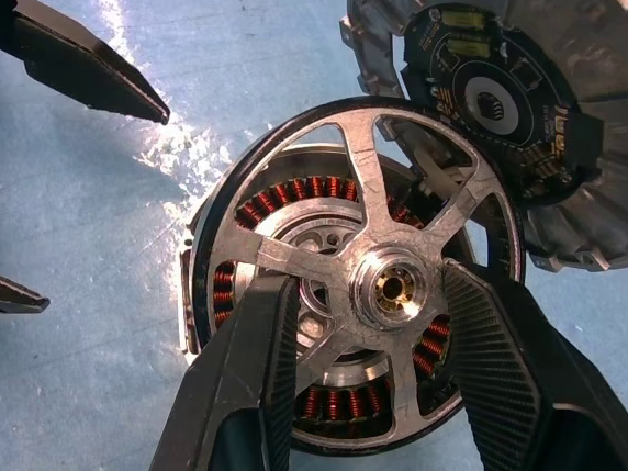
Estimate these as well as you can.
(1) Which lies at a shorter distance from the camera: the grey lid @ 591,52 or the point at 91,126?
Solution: The grey lid @ 591,52
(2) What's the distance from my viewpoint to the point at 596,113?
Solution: 7.9 cm
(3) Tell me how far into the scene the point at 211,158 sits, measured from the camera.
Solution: 18.7 cm
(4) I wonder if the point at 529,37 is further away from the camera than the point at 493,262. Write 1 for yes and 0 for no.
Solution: 0
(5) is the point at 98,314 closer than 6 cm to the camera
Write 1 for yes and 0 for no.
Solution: 0
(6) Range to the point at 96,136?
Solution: 18.1 cm
